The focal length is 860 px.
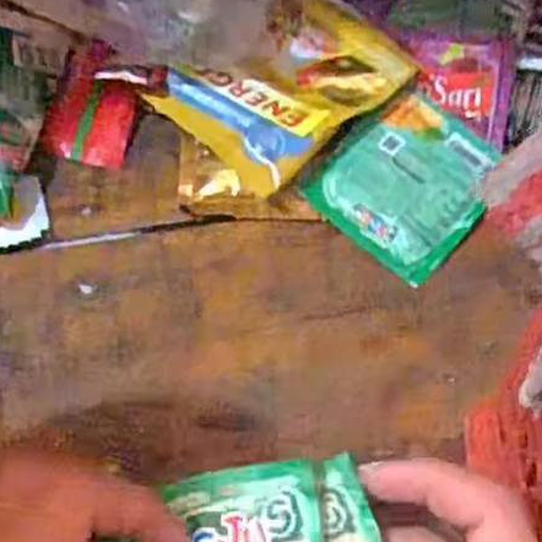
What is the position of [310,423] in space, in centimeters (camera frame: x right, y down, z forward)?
(1.6, 6.2, 34.4)

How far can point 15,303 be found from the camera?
1.225ft

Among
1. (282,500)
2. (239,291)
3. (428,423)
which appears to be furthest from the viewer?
(239,291)

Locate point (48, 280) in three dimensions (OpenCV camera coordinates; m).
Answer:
(-0.098, 0.004, 0.381)

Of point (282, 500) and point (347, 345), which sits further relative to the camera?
point (347, 345)

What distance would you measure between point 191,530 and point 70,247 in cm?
16.0

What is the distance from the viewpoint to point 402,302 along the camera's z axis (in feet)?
1.22

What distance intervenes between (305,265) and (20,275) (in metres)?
0.13

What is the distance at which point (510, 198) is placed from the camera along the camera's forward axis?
223mm

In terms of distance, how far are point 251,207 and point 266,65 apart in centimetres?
6.9

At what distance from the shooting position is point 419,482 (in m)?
0.26

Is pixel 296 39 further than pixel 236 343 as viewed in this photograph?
Yes

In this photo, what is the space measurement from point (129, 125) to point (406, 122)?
0.440 ft

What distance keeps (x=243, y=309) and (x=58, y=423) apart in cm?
9.2

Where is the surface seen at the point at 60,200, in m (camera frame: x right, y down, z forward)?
(-0.098, -0.033, 0.402)

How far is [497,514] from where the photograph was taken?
248 millimetres

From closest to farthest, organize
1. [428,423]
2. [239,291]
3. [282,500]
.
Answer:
[282,500], [428,423], [239,291]

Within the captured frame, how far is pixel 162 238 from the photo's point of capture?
1.289 feet

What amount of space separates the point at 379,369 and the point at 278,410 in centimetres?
4.5

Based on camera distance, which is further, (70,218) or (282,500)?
(70,218)

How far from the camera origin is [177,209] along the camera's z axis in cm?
40.0

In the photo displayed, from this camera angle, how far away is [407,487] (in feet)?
0.87

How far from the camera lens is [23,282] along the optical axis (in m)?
0.38
